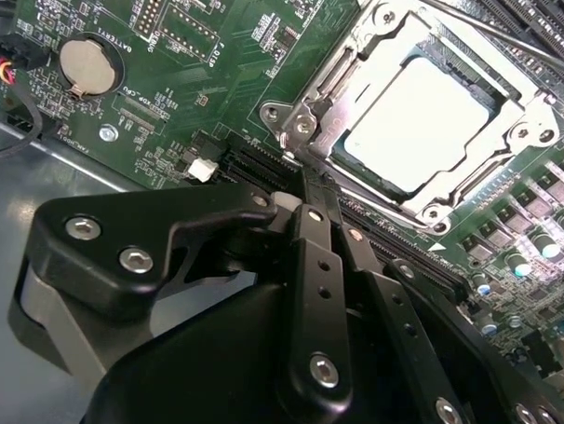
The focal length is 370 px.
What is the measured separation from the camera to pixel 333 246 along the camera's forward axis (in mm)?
121

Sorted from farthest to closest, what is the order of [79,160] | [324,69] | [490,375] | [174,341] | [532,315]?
[532,315], [79,160], [324,69], [490,375], [174,341]

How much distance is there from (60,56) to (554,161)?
0.649ft

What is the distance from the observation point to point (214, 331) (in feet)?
0.226

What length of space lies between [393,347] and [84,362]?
5.9cm

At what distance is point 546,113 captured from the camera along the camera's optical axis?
0.450 ft

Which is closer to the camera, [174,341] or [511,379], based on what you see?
[174,341]

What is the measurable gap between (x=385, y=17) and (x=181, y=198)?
0.089m

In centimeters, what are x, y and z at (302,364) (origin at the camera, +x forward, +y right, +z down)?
(6.2, 0.4, 2.6)

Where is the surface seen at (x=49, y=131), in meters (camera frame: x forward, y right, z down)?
(0.148, -0.093, -0.032)

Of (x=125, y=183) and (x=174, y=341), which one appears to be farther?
(x=125, y=183)

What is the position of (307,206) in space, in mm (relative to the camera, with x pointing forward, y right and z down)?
(122, 8, -2)

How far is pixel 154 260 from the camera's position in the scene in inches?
2.84

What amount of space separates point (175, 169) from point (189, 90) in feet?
0.118

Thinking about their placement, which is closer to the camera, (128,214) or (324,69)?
(128,214)

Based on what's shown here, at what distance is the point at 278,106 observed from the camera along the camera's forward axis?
144 mm

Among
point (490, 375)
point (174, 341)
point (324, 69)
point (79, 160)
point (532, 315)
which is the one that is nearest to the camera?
point (174, 341)

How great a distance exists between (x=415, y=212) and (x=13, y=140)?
6.66 inches

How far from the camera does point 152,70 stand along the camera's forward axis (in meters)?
0.140

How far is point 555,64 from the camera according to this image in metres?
0.127

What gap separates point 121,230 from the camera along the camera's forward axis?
0.075m

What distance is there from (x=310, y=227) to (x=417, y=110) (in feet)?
0.206

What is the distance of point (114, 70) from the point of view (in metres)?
0.135
